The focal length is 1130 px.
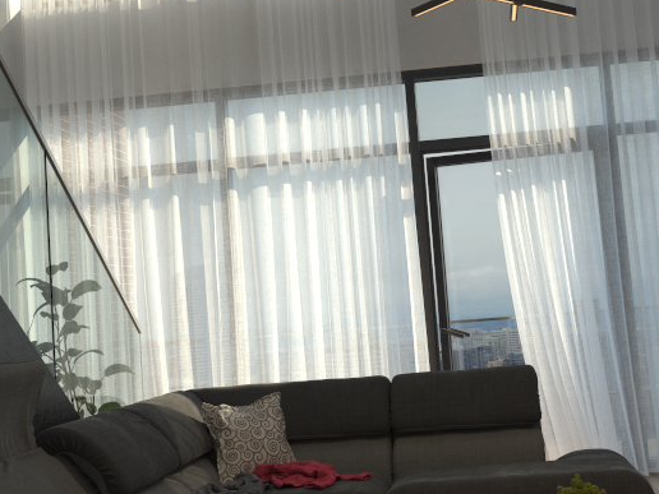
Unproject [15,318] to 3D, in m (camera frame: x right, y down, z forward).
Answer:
(-1.07, 0.24, 3.96)

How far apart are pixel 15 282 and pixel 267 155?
2.94m

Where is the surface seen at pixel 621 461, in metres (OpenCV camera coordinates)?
(1.14, 0.84, 4.44)

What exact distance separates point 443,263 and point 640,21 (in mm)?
1884

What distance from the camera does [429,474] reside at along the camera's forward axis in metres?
4.44

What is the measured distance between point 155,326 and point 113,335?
6.42 ft

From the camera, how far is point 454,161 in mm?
6999

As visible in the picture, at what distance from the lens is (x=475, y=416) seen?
4.86 m

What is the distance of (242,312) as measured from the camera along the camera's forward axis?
680cm

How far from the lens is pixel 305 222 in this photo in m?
6.68

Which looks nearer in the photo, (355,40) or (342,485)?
(342,485)

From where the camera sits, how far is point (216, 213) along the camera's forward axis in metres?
6.78

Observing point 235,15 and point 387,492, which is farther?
point 235,15

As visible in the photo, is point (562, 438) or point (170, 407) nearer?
point (170, 407)

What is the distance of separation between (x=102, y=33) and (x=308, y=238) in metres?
1.77

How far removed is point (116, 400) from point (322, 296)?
1.98m

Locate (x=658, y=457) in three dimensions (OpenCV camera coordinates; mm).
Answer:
(1860, 1191, 6391)

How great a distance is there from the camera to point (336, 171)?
680 centimetres

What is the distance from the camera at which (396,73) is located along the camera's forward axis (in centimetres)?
666

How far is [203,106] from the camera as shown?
273 inches

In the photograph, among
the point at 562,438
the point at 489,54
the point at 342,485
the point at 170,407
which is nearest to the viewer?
the point at 342,485

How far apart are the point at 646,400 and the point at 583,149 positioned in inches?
58.2

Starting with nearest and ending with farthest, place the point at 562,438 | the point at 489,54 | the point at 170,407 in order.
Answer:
the point at 170,407, the point at 562,438, the point at 489,54
